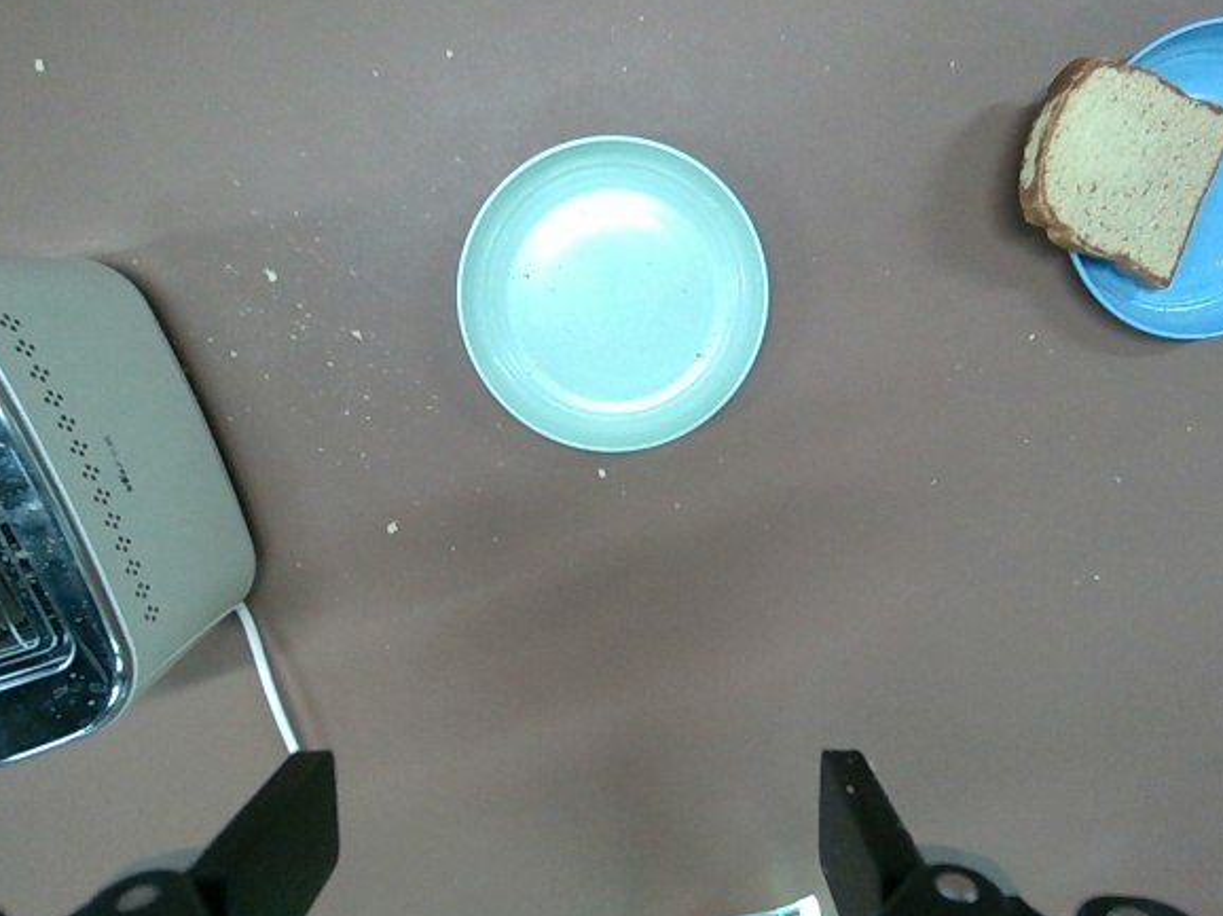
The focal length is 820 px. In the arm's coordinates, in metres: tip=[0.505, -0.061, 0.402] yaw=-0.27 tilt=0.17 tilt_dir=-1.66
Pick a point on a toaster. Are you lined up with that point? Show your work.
Toaster: pixel (102, 548)
Where the gripper would land: (599, 402)
Gap right in the image ≈ -0.244 m
Gap up in the image ≈ -0.037 m
Image right, in the arm's axes = (cos(yaw), sin(yaw)) = (cos(-0.27), sin(-0.27)) = (0.964, -0.267)
Image up, in the arm's axes = (-sin(yaw), cos(yaw)) = (0.267, 0.964)
Move = gap right × image right + gap up × image up = -0.244 × (0.964, -0.267) + (-0.037) × (0.267, 0.964) = (-0.245, 0.029) m
Target = tip + move = (0.505, -0.061) + (-0.245, 0.029) = (0.260, -0.032) m
Length of the move = √((-0.245)² + 0.029²) = 0.247 m
Lined up (within 0.02 m)? 0.247 ≥ 0.02, so no
